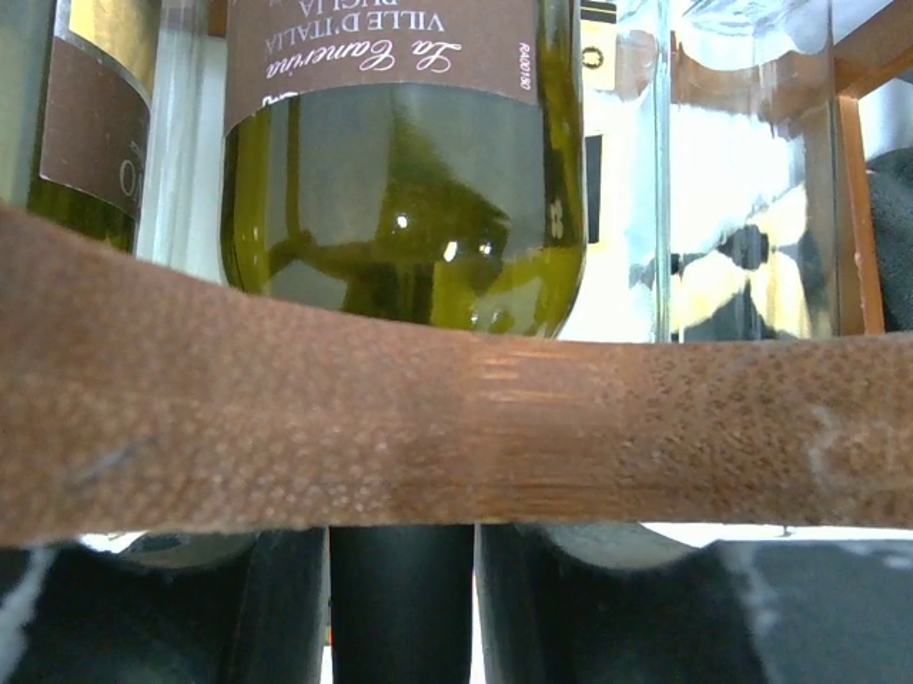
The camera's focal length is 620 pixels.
If a curtain were drawn across the photo starting from the left edge, would the brown label located at 311,46 be hidden before the centre is?
(A) no
(B) yes
Answer:
(B) yes
Suppose the lens faces south horizontally: is the brown label located at 311,46 more to the west or east of the image centre?
(A) east
(B) west
Answer:
(A) east
